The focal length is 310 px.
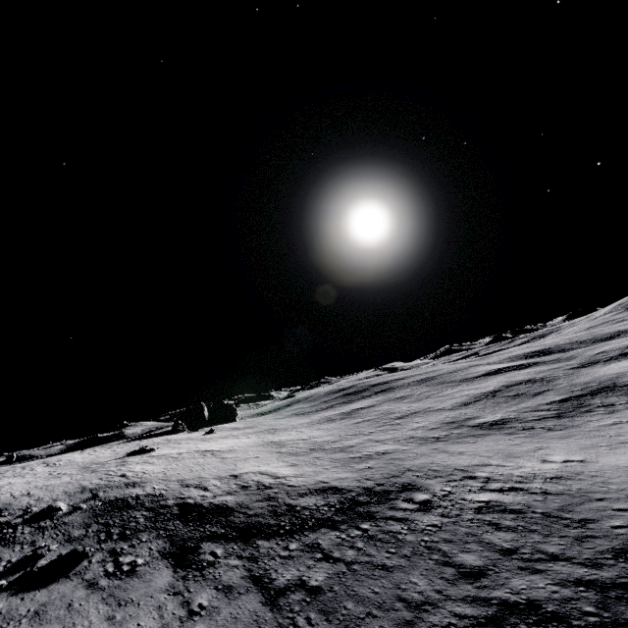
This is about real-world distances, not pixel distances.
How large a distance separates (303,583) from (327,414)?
59876 mm

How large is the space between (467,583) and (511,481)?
8787mm

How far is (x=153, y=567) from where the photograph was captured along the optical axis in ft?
57.1

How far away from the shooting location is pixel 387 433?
37.5 m

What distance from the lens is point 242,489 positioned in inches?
1042

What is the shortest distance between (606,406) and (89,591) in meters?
39.4

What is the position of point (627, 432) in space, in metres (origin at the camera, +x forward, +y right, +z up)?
(21.19, 21.15, -7.98)

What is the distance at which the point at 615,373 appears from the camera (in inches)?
1426

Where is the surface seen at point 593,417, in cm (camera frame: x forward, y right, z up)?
(2598, 2310, -857)

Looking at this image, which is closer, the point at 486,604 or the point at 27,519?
the point at 486,604

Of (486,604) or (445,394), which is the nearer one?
(486,604)

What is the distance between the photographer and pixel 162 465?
34938mm

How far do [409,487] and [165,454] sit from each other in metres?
35.5

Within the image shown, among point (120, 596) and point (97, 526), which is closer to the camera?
point (120, 596)

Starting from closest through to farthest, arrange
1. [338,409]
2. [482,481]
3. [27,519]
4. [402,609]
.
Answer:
[402,609] → [482,481] → [27,519] → [338,409]

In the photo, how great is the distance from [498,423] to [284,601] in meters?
26.0

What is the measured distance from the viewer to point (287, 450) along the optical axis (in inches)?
1494

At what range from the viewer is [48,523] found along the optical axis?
75.2ft

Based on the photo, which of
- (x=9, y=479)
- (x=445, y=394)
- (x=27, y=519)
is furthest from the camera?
(x=445, y=394)

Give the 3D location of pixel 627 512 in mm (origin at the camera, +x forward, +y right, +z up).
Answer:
(13234, 13214, -8375)

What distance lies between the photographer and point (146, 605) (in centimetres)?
1463

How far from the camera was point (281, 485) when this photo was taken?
1033 inches

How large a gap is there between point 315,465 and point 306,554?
551 inches
